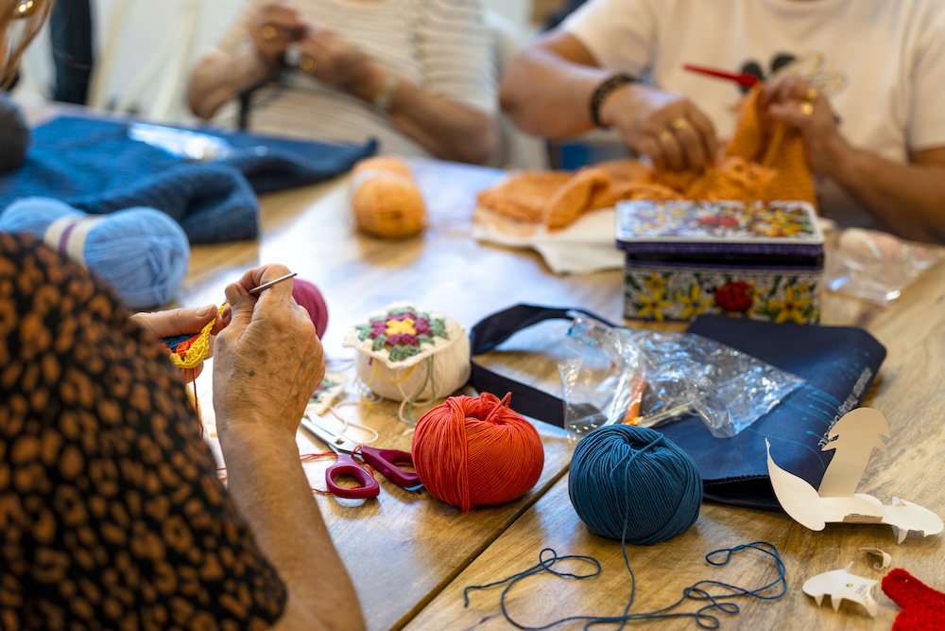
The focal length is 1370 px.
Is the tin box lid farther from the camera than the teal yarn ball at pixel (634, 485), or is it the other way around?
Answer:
The tin box lid, I'd say.
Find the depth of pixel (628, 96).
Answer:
Around 1473 mm.
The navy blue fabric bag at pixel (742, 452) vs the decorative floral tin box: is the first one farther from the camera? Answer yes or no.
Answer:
no
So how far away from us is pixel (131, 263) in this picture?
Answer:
Somewhere near 1158 mm.
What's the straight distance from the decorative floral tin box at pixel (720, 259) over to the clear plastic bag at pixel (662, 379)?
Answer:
I'd say 160 mm.
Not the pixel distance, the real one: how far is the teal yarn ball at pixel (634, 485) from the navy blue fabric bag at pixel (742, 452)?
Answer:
Just about 125 mm.
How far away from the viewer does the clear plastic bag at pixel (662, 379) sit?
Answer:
Somewhere near 1057 mm.
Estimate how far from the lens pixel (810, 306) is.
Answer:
That's 1162 mm.
